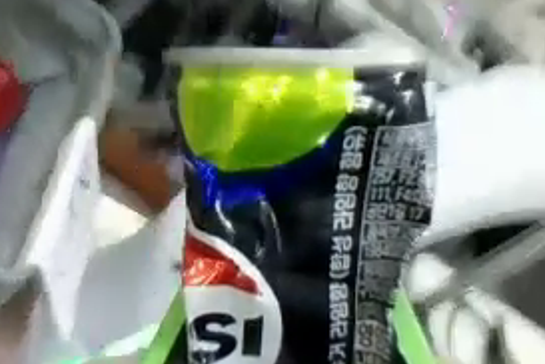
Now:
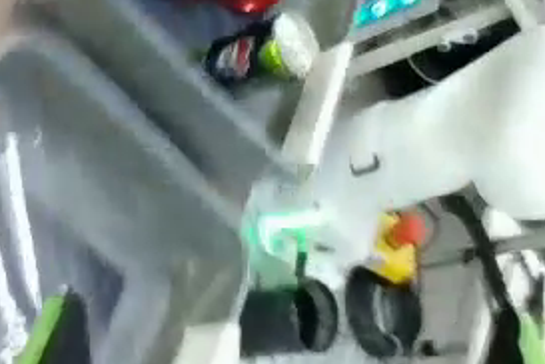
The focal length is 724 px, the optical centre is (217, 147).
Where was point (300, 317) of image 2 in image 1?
out of view
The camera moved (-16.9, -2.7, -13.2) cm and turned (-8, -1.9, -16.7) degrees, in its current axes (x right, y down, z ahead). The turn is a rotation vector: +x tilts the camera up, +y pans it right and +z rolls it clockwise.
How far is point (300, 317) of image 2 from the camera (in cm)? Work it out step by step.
Match in image 1: out of view, so can't triangulate
Depth ~ 62.1 cm
